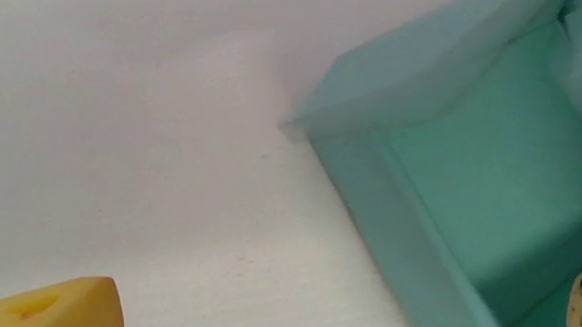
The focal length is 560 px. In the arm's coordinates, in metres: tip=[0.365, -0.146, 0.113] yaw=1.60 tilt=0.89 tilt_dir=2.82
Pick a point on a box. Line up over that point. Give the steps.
Box: at (485, 180)
Spot straight below the gripper: (226, 303)
Error right in the picture ≈ 0.103 m
Error up in the picture ≈ 0.048 m
Picture right, in the arm's axes = (cos(yaw), sin(yaw)) = (cos(1.60), sin(1.60)) = (-0.029, 1.000)
Picture up, in the arm's axes = (-sin(yaw), cos(yaw)) = (-1.000, -0.029)
Move = error right × picture right + error up × picture up = 0.103 × (-0.029, 1.000) + 0.048 × (-1.000, -0.029) = (-0.051, 0.102) m
Goal = tip + move = (0.365, -0.146) + (-0.051, 0.102) = (0.314, -0.044) m
Length of the move = √((-0.051)² + 0.102²) = 0.114 m
Lined up before the move (within 0.02 m)? 0.114 ≥ 0.02, so no
